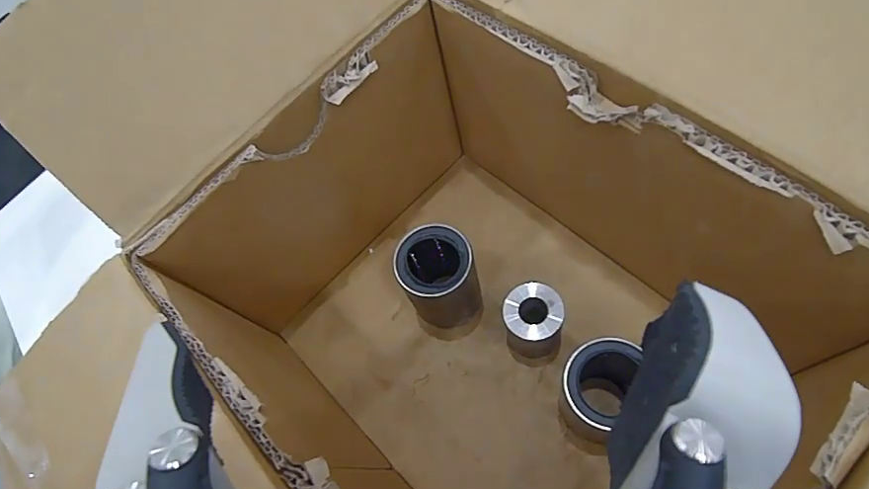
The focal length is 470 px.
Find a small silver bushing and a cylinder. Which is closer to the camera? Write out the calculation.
Small silver bushing: at (601, 368), depth ≈ 26.7 cm
Cylinder: at (434, 268), depth ≈ 32.2 cm
Compare the depths: 26.7 < 32.2
Closer to the camera: small silver bushing
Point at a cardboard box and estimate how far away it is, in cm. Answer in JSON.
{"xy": [650, 79], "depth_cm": 20.8}
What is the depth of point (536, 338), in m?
0.285
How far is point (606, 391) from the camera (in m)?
0.289
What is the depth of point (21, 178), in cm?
73.1
